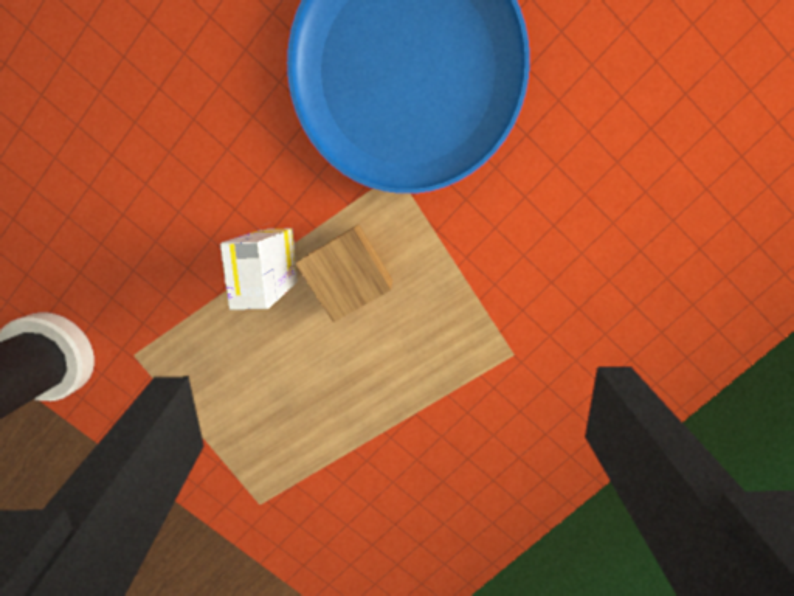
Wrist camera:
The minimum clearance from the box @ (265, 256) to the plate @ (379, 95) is 7.2 centimeters.
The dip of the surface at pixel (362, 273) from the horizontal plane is 0 deg.
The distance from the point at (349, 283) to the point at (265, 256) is 8.1 centimeters.
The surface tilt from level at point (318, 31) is 22 deg.
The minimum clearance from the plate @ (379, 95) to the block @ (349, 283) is 3.6 centimeters.
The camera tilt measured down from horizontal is 75 deg.
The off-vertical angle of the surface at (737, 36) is 90 deg.
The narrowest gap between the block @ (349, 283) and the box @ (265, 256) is 1.0 centimeters.
